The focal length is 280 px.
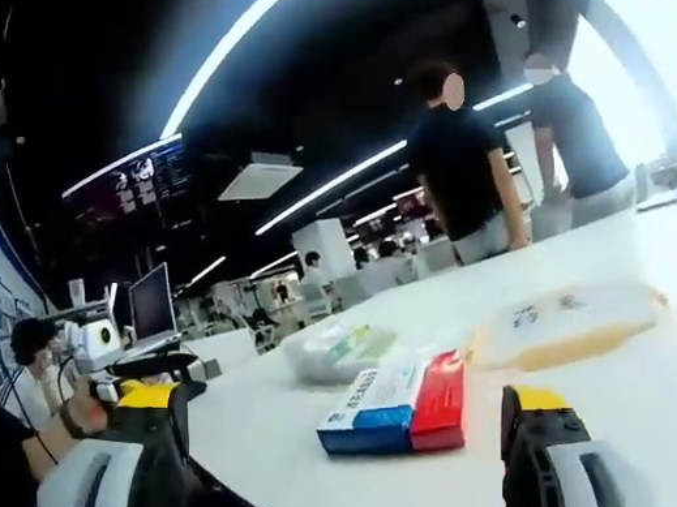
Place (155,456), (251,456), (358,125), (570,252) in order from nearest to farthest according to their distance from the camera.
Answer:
1. (155,456)
2. (251,456)
3. (570,252)
4. (358,125)

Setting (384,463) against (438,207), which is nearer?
(384,463)

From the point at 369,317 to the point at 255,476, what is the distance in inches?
25.22

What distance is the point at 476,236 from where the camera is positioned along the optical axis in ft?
3.611

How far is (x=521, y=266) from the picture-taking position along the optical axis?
2.112 ft

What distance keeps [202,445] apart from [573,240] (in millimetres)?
1017

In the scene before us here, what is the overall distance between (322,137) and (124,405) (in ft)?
12.306

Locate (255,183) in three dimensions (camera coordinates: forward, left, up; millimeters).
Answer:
(3551, 1133, 967)

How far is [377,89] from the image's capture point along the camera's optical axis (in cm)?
281.0

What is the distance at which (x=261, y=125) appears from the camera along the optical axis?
2.816 metres

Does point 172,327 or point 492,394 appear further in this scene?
point 172,327

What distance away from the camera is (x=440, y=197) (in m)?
1.172

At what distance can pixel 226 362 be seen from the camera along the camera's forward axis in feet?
6.155

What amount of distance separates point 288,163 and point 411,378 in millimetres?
3637

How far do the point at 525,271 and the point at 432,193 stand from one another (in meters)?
0.717

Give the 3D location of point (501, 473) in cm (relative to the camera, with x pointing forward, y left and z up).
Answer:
(10.7, -10.2, -13.6)

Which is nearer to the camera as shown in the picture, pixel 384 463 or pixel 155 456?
pixel 155 456

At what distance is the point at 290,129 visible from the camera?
3.073 metres

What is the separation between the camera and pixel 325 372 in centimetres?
38.4

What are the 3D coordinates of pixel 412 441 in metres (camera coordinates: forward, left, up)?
(0.163, -0.055, -0.137)

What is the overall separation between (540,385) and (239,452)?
315 mm

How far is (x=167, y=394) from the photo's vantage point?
8.0cm

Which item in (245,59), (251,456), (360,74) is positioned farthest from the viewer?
(360,74)
